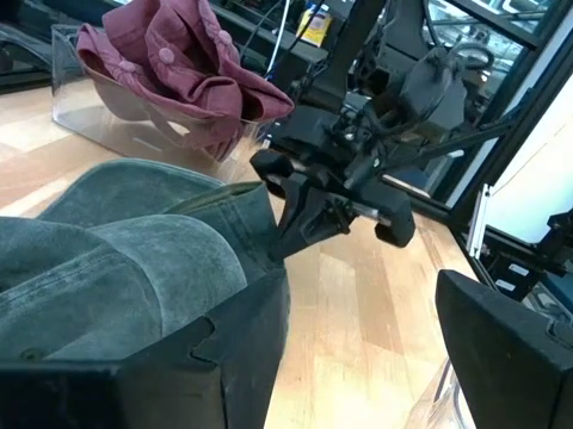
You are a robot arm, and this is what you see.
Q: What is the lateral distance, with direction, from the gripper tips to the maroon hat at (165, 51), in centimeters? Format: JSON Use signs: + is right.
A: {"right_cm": -18.7}
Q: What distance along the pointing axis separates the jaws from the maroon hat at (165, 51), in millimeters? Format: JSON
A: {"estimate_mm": 378}
